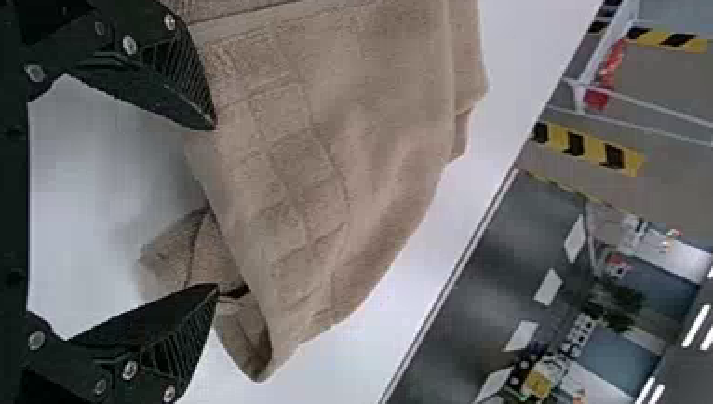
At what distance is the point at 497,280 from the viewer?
4069mm

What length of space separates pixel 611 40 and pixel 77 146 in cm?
216.1

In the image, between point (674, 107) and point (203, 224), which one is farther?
point (674, 107)

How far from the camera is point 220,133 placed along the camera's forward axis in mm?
198

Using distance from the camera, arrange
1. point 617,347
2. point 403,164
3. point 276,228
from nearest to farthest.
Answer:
point 276,228
point 403,164
point 617,347

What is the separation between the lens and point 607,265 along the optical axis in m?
12.387

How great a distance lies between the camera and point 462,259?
300.9 centimetres

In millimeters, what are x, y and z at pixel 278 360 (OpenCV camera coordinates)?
(-48, 97, 248)

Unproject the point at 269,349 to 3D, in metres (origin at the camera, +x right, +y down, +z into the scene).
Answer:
(-0.062, 0.105, 0.288)

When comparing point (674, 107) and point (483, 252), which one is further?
point (483, 252)

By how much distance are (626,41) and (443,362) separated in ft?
9.971

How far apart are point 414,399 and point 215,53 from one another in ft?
12.972

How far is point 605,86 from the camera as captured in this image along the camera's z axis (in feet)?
6.036

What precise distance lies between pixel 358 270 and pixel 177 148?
148 mm

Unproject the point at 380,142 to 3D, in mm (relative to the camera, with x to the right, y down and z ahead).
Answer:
(16, -39, 265)

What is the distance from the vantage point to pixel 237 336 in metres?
0.284

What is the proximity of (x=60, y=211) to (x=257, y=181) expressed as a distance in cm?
10.0

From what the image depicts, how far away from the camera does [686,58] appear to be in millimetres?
1860

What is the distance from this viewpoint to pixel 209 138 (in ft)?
0.647

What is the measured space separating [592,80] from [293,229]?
2.043 meters

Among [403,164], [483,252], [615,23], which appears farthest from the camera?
[483,252]

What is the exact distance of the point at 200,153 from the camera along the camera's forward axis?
200 millimetres

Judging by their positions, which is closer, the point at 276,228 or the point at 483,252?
the point at 276,228
